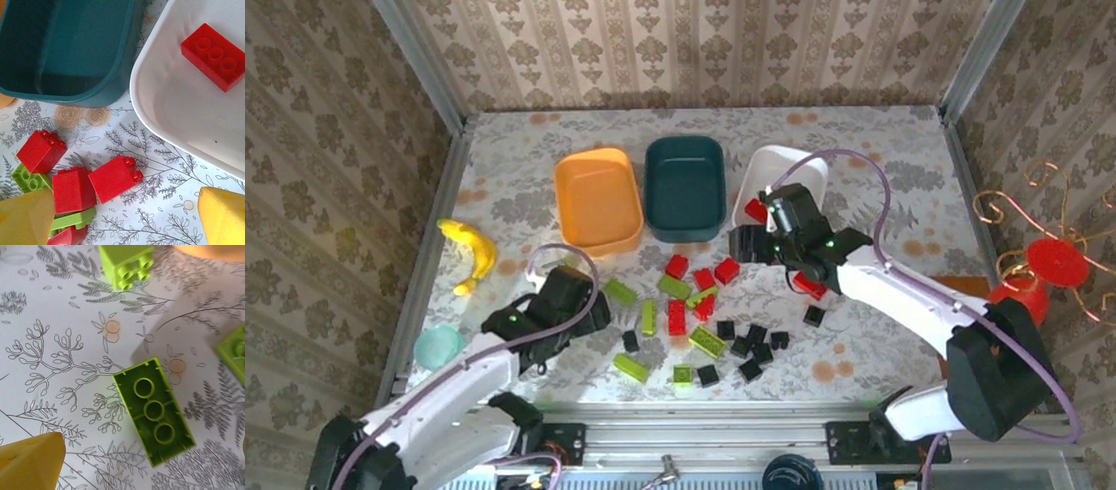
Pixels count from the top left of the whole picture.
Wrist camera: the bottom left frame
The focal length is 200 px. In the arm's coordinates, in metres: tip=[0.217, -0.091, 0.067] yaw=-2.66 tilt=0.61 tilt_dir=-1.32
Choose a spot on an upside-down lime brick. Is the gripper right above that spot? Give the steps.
Upside-down lime brick: at (153, 411)
Spot straight below the gripper: (144, 427)
Gap right in the picture ≈ 0.006 m
Gap up in the picture ≈ 0.012 m
Picture right, in the arm's axes = (cos(yaw), sin(yaw)) = (cos(-2.66), sin(-2.66)) = (-0.886, -0.463)
Picture up, in the arm's axes = (-sin(yaw), cos(yaw)) = (0.463, -0.886)
Move = gap right · picture right + gap up · picture up = 0.006 · (-0.886, -0.463) + 0.012 · (0.463, -0.886) = (0.000, -0.013) m
Target = tip + move = (0.217, -0.091) + (0.000, -0.013) = (0.217, -0.104) m
Length of the move = √(0.000² + (-0.013)²) = 0.013 m
Lined up (within 0.02 m)? 0.013 < 0.02, so yes
